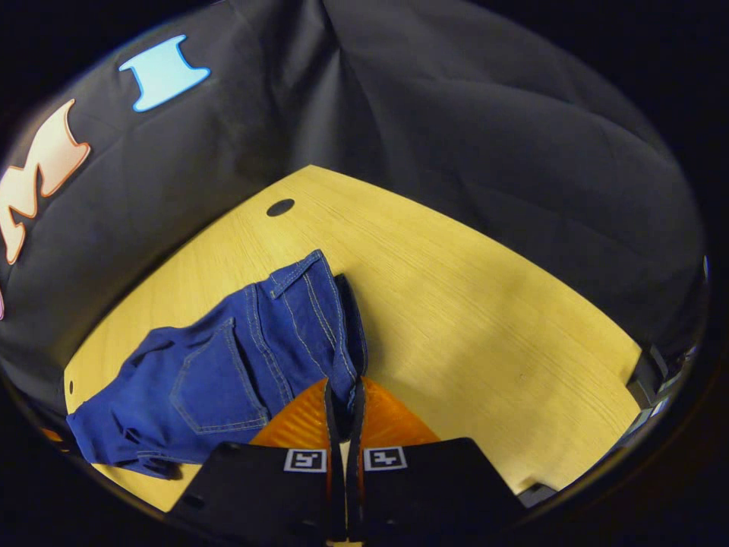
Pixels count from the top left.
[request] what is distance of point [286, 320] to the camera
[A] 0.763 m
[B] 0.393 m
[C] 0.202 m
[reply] [C]
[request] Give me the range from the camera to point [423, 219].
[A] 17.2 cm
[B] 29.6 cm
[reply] [B]
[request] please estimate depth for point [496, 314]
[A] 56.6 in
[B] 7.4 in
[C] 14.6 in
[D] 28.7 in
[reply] [B]
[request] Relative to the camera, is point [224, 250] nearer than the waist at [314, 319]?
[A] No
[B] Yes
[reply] [A]
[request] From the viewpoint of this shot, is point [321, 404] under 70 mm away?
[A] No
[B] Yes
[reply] [A]
